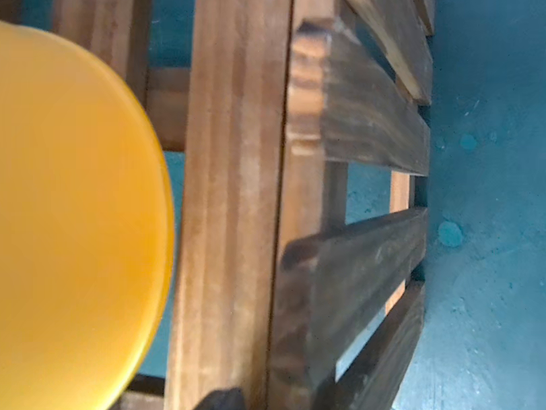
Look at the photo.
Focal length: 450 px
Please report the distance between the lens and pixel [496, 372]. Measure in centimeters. 21 centimeters
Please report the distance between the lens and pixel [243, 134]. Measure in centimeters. 9 centimeters
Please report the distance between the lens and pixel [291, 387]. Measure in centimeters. 8 centimeters
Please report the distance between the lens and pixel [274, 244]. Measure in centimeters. 9 centimeters
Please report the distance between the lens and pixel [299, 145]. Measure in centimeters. 9 centimeters
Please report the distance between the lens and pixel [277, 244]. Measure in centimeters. 9 centimeters
